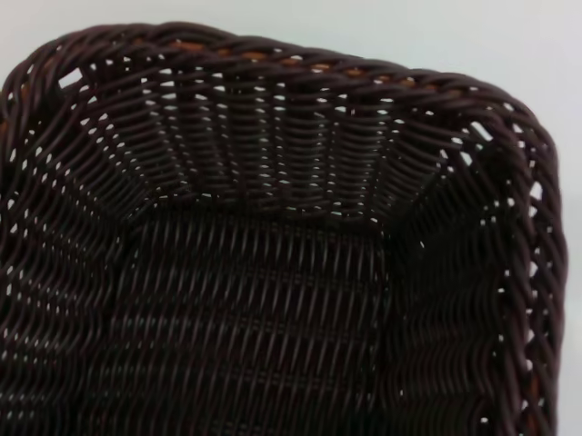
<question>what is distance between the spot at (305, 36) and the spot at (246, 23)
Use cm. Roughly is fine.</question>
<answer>4 cm</answer>
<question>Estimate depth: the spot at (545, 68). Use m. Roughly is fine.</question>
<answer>0.38 m</answer>
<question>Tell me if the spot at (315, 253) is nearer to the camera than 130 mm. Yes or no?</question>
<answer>no</answer>
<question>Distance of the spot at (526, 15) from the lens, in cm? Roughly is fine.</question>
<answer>39 cm</answer>
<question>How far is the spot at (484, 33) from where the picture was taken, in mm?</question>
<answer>385 mm</answer>
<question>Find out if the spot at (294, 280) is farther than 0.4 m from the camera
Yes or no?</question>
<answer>no</answer>
